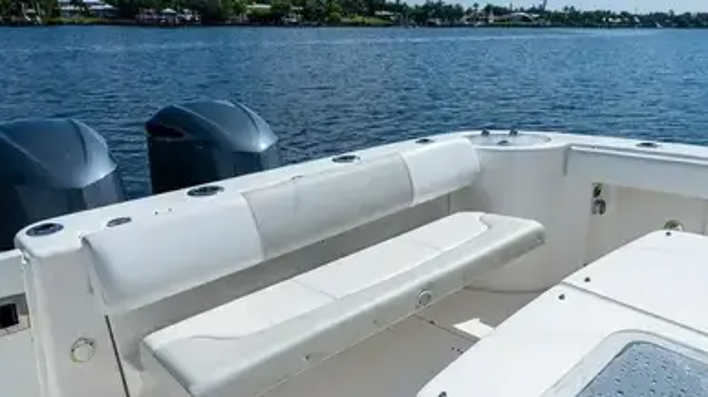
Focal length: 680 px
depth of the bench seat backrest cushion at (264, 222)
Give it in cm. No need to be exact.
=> Estimated at 208 centimetres.
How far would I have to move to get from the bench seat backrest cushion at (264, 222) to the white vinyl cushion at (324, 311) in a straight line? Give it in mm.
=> Looks like 340 millimetres.
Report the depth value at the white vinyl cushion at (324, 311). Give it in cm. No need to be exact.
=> Roughly 200 centimetres.
